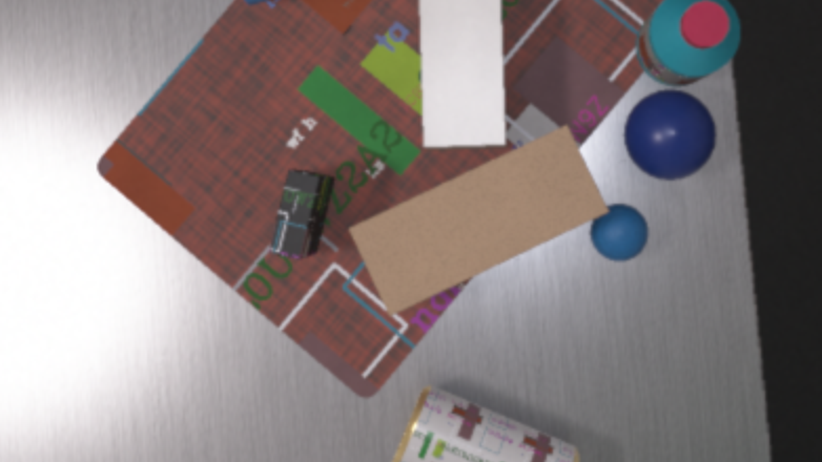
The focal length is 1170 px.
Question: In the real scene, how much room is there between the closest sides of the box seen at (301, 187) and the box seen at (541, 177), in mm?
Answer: 28

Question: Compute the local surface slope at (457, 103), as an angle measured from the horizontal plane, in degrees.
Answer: 0

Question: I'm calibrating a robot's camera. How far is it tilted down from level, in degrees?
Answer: 85

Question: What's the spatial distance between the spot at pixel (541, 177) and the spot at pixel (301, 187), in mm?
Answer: 166

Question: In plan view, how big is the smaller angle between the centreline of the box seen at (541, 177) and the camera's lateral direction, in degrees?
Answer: 25

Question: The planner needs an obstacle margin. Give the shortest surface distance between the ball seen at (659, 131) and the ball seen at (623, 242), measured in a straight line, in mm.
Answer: 26

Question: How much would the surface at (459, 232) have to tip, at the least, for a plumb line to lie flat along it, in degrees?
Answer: 90

